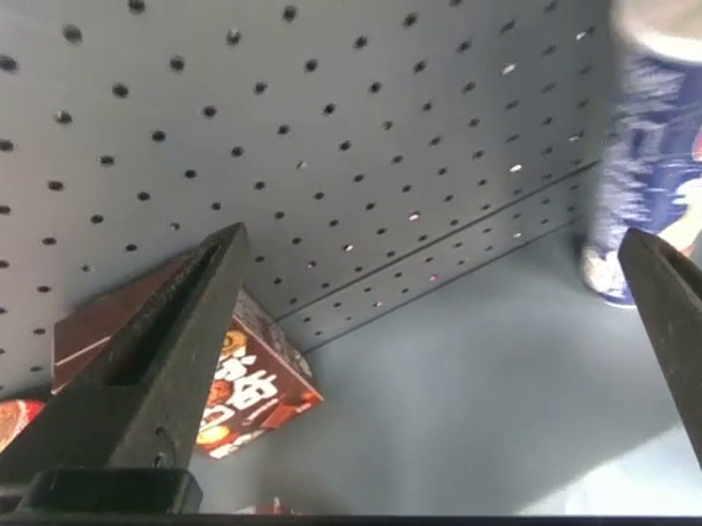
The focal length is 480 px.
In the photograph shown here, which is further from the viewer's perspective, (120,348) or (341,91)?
(341,91)

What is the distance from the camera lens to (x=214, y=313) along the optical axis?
0.107 meters

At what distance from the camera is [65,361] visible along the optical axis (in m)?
0.244

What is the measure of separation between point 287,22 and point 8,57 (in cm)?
10.3

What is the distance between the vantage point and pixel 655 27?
0.181 m

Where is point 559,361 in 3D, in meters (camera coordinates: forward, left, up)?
(0.319, -0.144, -0.068)

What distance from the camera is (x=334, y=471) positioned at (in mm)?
322

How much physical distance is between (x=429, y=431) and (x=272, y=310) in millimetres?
134

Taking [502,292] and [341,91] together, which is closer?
[341,91]

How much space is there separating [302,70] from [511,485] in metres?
0.263

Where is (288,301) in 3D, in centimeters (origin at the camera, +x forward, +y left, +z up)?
(33.7, 4.2, -2.6)

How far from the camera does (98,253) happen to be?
0.841ft

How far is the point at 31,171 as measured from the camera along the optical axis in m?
0.216

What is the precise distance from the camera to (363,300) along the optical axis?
363 mm

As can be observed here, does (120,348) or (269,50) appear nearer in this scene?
(120,348)

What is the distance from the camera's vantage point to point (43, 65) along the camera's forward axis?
19.0 cm

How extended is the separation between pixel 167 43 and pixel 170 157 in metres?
0.052
